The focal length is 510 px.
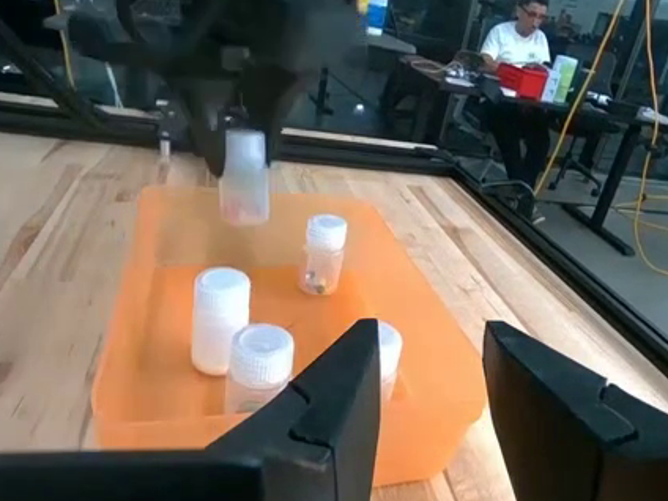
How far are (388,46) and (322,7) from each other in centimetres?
104.2

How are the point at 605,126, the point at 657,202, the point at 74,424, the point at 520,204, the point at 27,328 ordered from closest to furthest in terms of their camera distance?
1. the point at 74,424
2. the point at 27,328
3. the point at 520,204
4. the point at 605,126
5. the point at 657,202

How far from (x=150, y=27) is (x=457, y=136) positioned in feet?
10.392

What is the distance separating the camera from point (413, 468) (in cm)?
26.7

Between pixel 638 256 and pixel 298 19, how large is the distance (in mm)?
3078

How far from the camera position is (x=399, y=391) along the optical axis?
337mm

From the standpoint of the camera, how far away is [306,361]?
0.353 metres

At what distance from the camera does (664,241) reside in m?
3.021

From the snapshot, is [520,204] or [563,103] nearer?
[520,204]

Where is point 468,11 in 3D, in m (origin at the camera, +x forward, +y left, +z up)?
(3.205, -0.872, 1.538)

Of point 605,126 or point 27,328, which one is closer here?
point 27,328

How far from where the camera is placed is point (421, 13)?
3.229 m

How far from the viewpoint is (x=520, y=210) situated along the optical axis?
69.0 centimetres

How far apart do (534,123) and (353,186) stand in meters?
2.384

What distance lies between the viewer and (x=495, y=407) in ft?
0.302

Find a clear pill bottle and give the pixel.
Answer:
[243, 175]

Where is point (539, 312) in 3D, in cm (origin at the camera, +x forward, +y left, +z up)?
(45.7, -19.2, -5.8)

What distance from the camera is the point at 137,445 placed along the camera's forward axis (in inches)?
8.19
